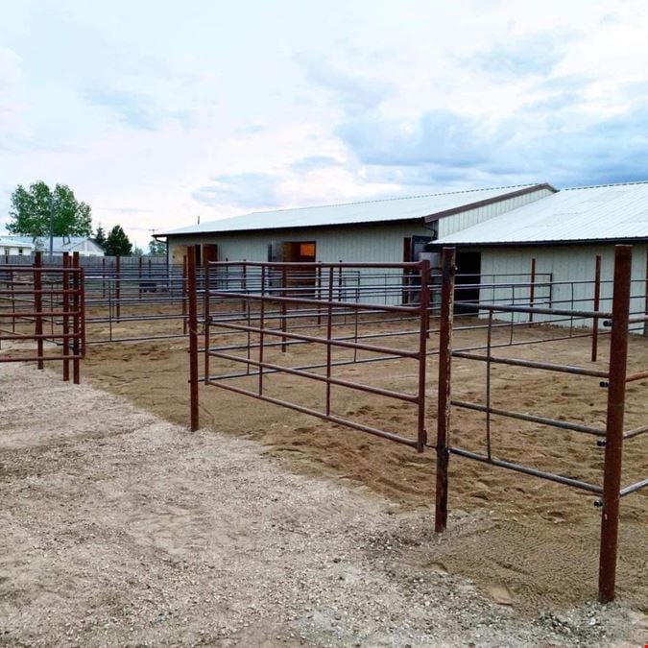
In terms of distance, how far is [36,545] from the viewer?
3164 mm

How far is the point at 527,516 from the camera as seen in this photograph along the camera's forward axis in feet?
11.5

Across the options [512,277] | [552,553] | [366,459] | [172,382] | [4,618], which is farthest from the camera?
[512,277]

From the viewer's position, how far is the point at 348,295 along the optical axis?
15.8m

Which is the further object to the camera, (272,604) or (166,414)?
(166,414)

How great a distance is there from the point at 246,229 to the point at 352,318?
359 inches

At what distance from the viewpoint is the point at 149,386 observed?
7.08 m

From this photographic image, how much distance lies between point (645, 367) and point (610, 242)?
4940mm

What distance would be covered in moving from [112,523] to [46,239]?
7408 centimetres

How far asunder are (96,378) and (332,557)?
5290mm

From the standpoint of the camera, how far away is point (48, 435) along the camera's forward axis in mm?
5156

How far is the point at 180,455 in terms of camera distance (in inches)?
184

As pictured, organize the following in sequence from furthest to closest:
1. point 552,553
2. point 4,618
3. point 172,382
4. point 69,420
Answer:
point 172,382
point 69,420
point 552,553
point 4,618

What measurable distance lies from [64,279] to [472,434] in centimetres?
495

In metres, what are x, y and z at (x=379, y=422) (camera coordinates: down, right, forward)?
(0.83, 0.47, 5.46)

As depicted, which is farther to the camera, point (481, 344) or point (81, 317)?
point (481, 344)

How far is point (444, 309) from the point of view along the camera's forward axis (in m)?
3.25

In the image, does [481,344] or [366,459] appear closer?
[366,459]

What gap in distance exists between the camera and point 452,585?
2.80m

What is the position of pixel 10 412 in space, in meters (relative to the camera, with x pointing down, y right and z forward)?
(0.80, -2.85, 5.90)

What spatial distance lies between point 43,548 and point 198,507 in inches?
33.5

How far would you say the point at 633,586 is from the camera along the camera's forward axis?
9.09 feet

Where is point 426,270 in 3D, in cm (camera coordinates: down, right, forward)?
(-28, 53, 335)
